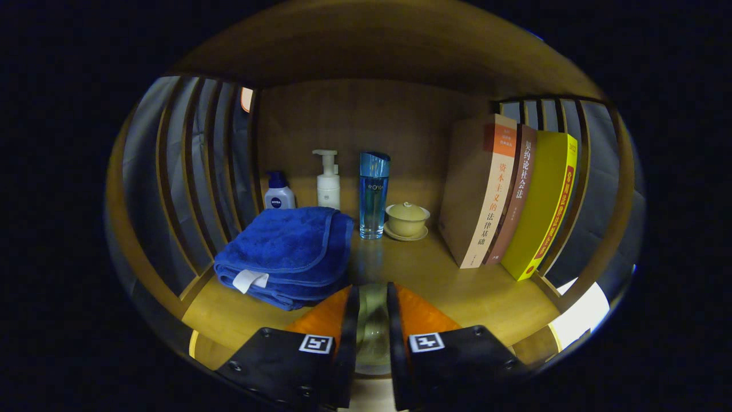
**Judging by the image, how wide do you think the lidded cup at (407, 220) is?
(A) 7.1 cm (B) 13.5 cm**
A

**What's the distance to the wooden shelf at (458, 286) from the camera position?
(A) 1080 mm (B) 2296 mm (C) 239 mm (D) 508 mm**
C

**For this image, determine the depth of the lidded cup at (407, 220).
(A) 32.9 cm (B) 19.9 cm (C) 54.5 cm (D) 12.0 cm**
A

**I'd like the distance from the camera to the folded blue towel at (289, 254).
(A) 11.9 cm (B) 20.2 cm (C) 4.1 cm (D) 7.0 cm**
B

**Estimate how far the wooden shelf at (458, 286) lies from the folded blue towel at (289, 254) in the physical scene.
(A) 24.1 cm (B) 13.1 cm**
A

